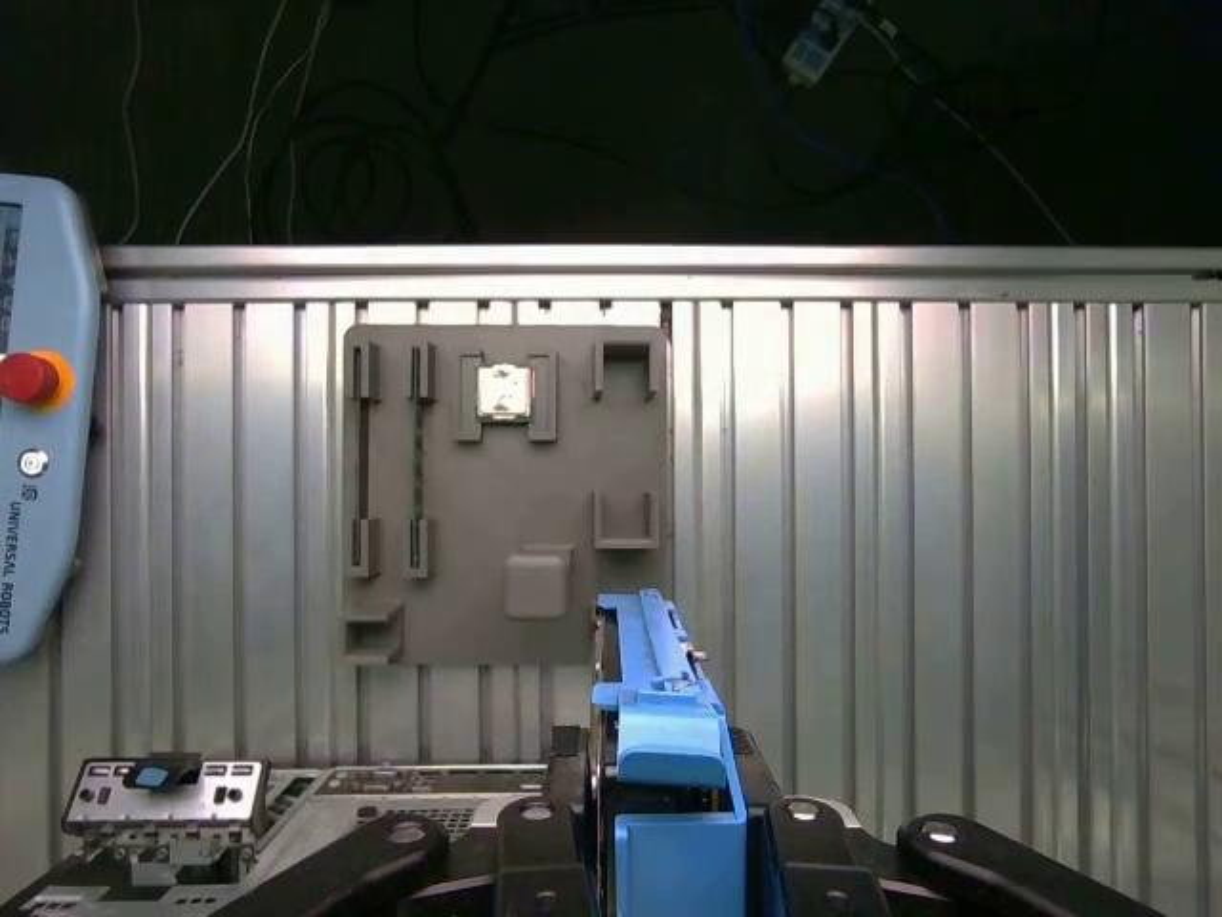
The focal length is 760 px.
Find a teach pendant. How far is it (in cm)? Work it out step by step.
Position in the image: (39, 423)
Endpoints: (51, 180), (51, 616)
Span in the image = 616 − 180 = 436 px
Physical span ≈ 26.6 cm
Distance = focal length × physical span / span in the image = 760 × 26.6 / 436 = 46.4 cm
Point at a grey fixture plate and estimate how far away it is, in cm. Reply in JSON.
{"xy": [506, 501], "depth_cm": 48.3}
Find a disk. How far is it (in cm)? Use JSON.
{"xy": [659, 705], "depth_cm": 13.3}
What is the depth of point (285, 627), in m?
0.490
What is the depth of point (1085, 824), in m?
0.501
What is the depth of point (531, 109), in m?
1.329
